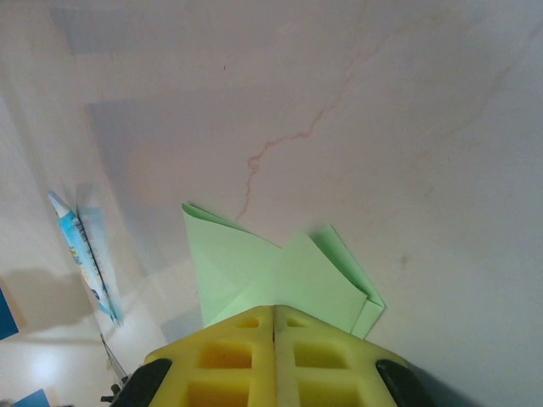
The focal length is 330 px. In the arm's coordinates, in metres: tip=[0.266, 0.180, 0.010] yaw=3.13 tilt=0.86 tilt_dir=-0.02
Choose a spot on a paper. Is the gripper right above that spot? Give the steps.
Paper: at (314, 275)
Where the gripper would land: (280, 319)
Offset right in the image ≈ 0.012 m
Offset up in the image ≈ 0.023 m
Image right, in the arm's axes = (cos(yaw), sin(yaw)) = (cos(3.13), sin(3.13)) = (-1.000, 0.012)
Image up, in the arm's axes = (-sin(yaw), cos(yaw)) = (-0.012, -1.000)
Move = offset right · image right + offset up · image up = 0.012 · (-1.000, 0.012) + 0.023 · (-0.012, -1.000) = (-0.012, -0.023) m
Goal = tip + move = (0.266, 0.180) + (-0.012, -0.023) = (0.254, 0.157) m
Distance to move = √((-0.012)² + (-0.023)²) = 0.026 m
Lined up (within 0.02 m)? 0.026 ≥ 0.02, so no
